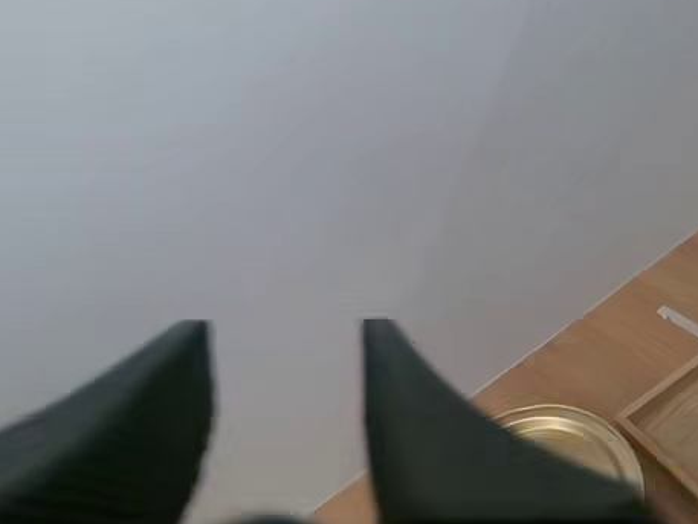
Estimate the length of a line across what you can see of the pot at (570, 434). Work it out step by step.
Actual size ≈ 11.0 cm
Opposite edges: (521, 408), (641, 466)
Size in the image = √((641 - 521)² + (466 - 408)²) = 133 px
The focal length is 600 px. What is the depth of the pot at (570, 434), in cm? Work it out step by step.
Distance from the camera = focal length · actual size / size in the image = 600 · 11.0 / 133 = 49.6 cm
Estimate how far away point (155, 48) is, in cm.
46.8
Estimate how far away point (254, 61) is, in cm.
49.6
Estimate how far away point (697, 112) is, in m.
0.65
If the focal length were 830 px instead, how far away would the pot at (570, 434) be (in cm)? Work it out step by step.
Distance from the camera = focal length · actual size / size in the image = 830 · 11.0 / 133 = 68.6 cm
